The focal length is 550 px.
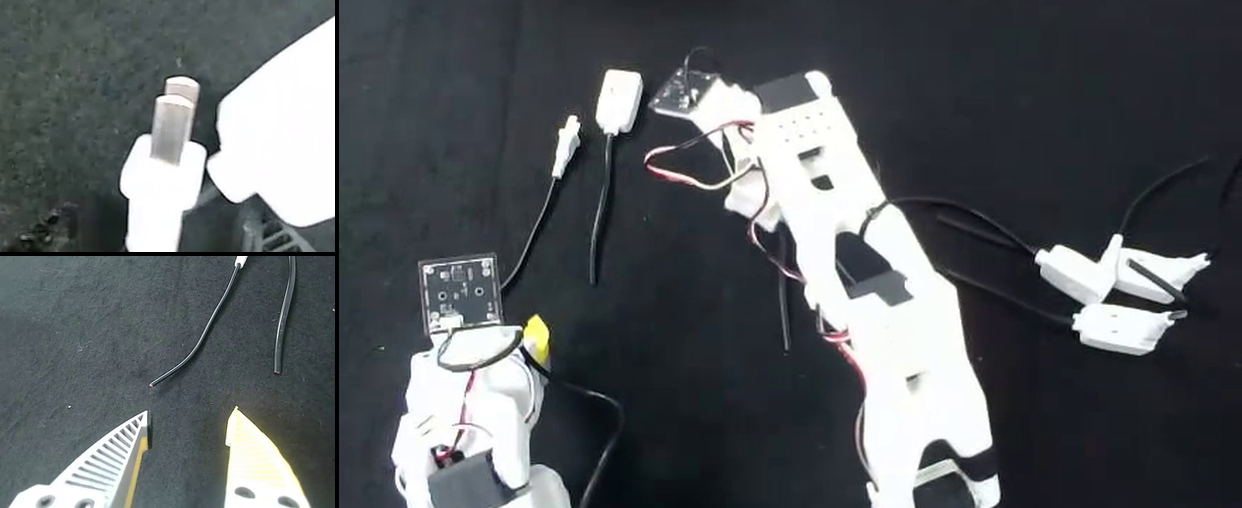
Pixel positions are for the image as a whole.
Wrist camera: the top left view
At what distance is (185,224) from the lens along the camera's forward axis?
0.130 m

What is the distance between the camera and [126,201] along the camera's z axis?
127 millimetres

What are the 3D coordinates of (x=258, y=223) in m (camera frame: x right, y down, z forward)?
(0.019, 0.021, 0.119)

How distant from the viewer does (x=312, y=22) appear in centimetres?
11.4

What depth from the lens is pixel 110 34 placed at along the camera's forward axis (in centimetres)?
11.2

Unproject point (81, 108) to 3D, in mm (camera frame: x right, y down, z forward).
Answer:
(-18, -4, 117)

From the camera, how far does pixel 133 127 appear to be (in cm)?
12.0

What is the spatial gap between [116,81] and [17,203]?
1.49 inches

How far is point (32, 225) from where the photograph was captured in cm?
12.8

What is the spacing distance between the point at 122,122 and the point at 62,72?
0.056ft

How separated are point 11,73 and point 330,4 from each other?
66mm

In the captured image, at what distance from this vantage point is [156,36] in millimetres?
113

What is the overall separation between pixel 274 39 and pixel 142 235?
48 mm

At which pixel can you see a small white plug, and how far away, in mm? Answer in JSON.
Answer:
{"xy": [161, 188], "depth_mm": 100}

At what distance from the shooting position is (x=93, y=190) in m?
0.125
